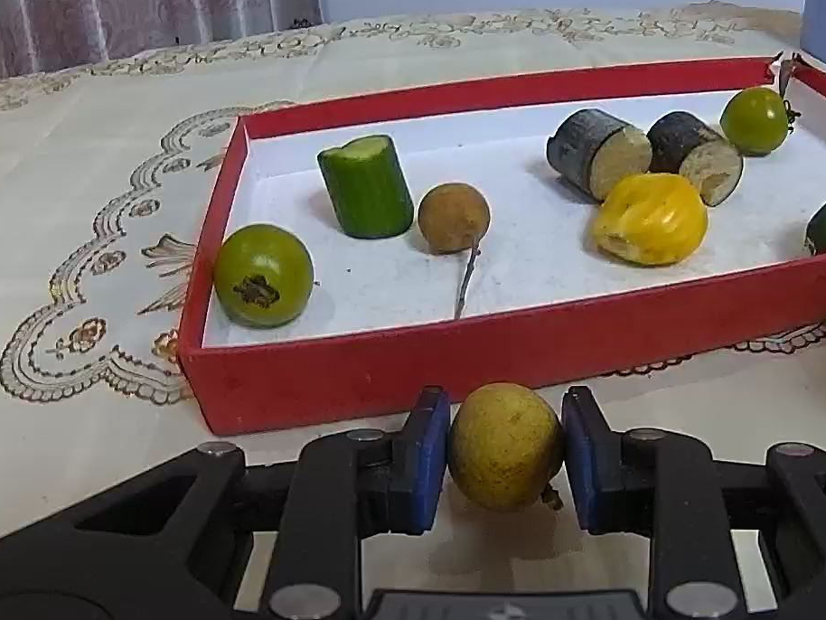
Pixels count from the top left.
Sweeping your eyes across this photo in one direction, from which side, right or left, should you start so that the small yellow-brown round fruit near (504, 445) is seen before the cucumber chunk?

Right.

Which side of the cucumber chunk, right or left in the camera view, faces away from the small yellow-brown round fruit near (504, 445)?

Left.

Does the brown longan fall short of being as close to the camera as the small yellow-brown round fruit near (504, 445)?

Yes.

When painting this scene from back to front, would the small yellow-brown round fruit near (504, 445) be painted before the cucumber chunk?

No.

